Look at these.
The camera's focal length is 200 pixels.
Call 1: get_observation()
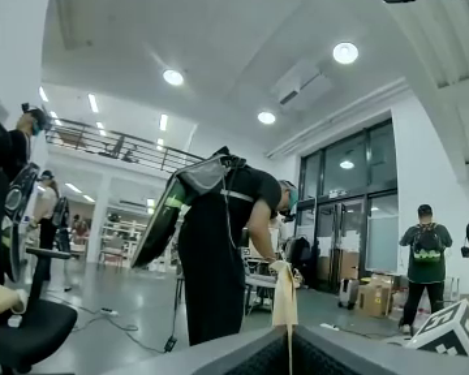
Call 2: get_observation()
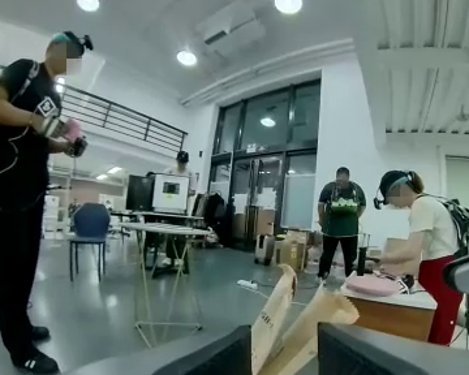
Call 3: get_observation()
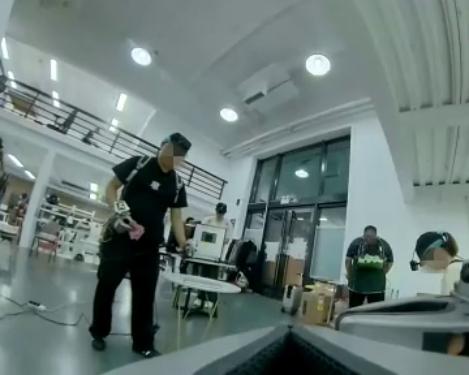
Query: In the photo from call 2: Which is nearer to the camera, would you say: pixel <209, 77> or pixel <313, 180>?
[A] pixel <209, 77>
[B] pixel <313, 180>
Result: [B] pixel <313, 180>
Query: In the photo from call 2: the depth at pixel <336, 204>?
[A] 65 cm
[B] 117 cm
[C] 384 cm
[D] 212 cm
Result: [D] 212 cm
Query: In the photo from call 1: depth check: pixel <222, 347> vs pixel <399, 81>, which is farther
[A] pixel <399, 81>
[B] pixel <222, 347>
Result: [A] pixel <399, 81>
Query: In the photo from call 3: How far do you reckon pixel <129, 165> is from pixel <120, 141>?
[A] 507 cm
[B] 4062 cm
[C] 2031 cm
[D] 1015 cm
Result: [A] 507 cm
